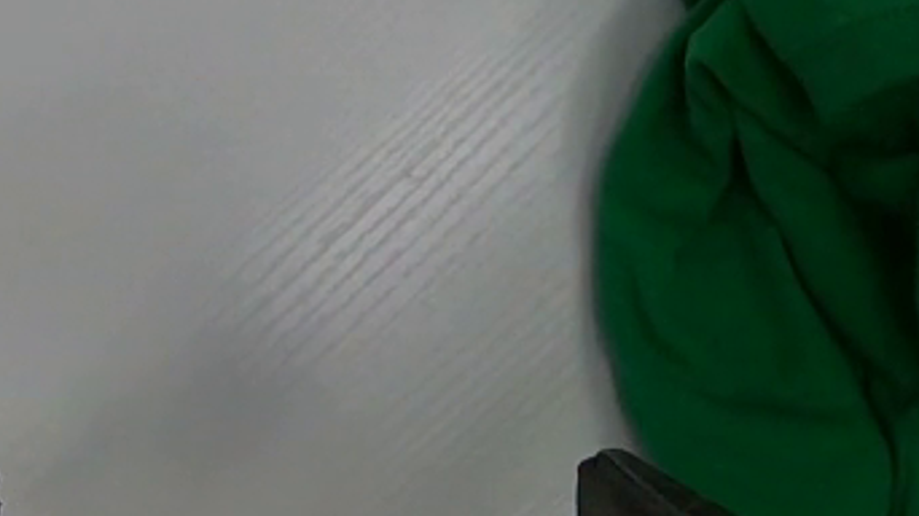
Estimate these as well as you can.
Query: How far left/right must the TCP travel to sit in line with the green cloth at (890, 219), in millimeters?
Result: 161 mm to the right
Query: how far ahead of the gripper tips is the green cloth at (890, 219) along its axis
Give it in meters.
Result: 0.126 m
